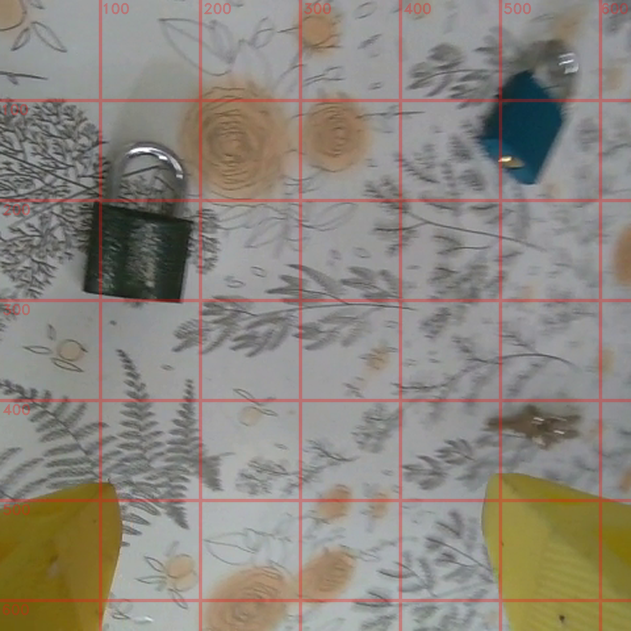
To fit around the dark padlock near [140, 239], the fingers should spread 30 millimeters.
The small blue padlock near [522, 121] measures 34 millimeters across.
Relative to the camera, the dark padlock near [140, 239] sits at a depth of 162 millimeters.
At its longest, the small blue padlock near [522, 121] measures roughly 64 millimeters.
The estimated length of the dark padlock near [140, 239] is 52 millimeters.
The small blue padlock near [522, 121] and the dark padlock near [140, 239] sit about 177 millimeters from each other.
